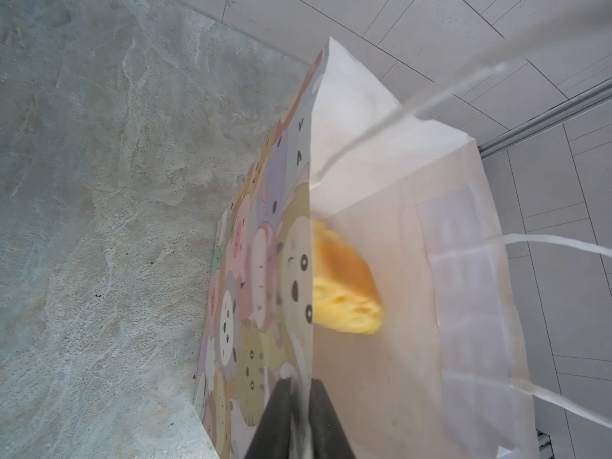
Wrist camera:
The actual distance between the spot at pixel [179, 101] and the spot at pixel [520, 196] is close to 88.4 centimetres.
The photo places the spot at pixel [520, 196] at a depth of 75.2 centimetres.
Between the spot at pixel [523, 222] and the spot at pixel [71, 152], the one more in the foreground is the spot at pixel [71, 152].
The spot at pixel [33, 238] and the spot at pixel [71, 152] are 9.4 centimetres apart.
The estimated depth of the spot at pixel [179, 101] from the camera is 35.9 centimetres.
